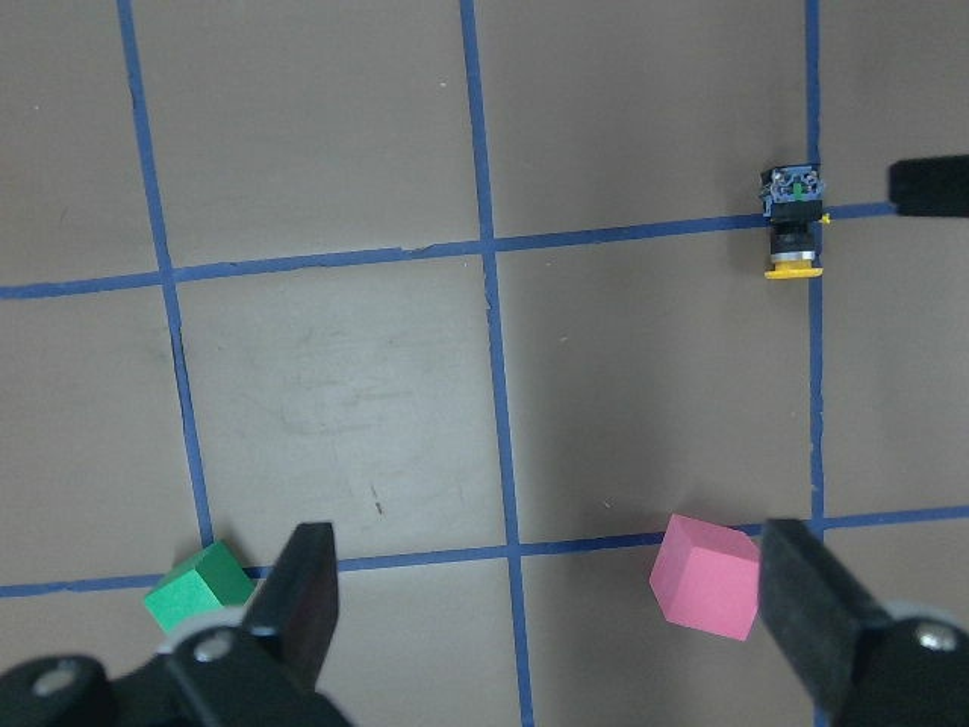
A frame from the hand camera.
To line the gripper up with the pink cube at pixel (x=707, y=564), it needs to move 13cm to the right.
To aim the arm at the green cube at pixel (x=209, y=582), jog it 23cm to the left and 19cm down.
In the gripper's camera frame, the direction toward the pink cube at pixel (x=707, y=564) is down.
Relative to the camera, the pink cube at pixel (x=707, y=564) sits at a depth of 49cm.
